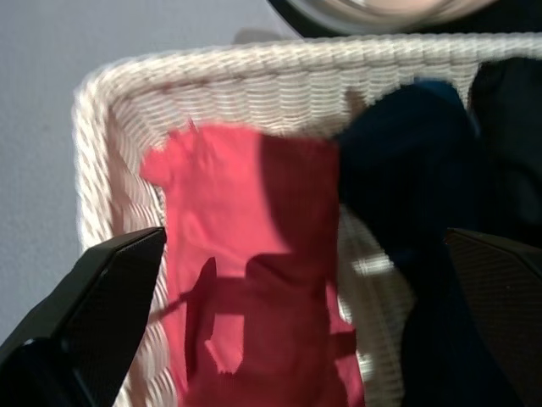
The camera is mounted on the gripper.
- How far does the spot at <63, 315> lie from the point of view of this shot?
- About 0.067 metres.
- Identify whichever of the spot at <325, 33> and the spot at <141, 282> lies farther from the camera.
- The spot at <325, 33>, it's more distant.
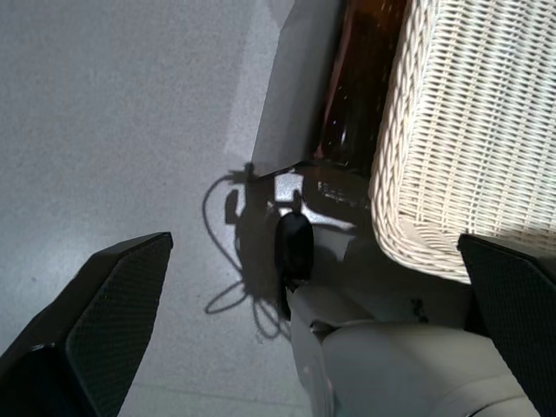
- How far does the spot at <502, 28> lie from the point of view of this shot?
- About 0.280 metres.
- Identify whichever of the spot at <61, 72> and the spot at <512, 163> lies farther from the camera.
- The spot at <61, 72>, it's more distant.
